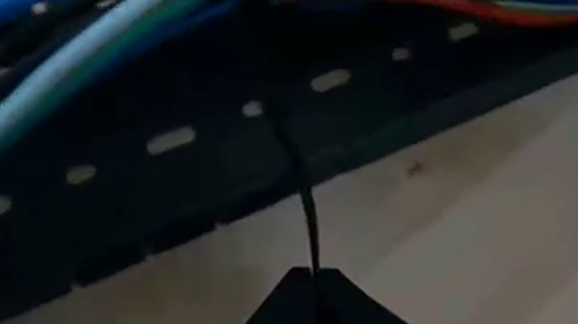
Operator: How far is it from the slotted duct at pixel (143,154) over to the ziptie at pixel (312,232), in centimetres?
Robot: 5.1 centimetres
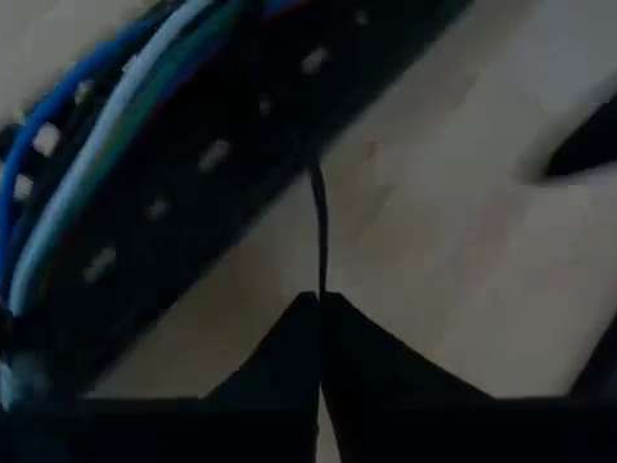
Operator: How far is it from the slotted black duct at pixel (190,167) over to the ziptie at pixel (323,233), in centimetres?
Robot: 5.1 centimetres
